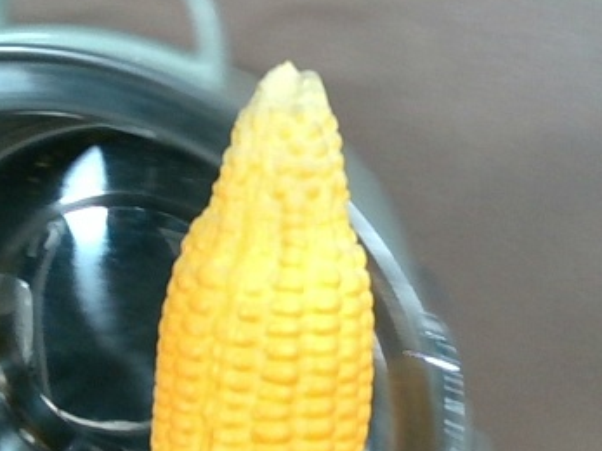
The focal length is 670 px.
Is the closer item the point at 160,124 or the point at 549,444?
the point at 160,124

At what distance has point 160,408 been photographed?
5.05 inches

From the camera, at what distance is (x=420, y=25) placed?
0.967ft

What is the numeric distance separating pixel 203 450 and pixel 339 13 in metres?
0.22

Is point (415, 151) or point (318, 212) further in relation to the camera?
point (415, 151)

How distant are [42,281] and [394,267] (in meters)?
0.18

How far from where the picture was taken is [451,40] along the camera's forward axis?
0.30m

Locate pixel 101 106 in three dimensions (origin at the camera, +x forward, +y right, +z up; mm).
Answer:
(175, -52, 31)

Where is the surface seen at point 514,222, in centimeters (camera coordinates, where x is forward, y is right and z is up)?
(31.0, 9.8, 0.1)

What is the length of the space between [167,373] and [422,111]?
208 millimetres

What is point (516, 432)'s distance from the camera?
33.0 centimetres

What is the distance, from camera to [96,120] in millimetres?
178

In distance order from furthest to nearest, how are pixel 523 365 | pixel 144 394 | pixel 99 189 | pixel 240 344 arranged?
pixel 523 365
pixel 144 394
pixel 99 189
pixel 240 344

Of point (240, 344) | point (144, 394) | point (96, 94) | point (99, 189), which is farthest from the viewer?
point (144, 394)

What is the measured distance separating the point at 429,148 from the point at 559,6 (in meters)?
0.08

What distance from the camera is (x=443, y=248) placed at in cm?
31.4

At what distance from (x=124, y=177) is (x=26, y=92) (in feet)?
0.33

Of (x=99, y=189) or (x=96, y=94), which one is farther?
(x=99, y=189)

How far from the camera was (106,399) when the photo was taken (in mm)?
302

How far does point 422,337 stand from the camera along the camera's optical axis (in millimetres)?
187

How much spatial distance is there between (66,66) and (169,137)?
31 millimetres

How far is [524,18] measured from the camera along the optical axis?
0.29 metres

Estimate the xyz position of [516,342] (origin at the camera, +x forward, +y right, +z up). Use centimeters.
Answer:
(32.1, 10.3, -5.7)
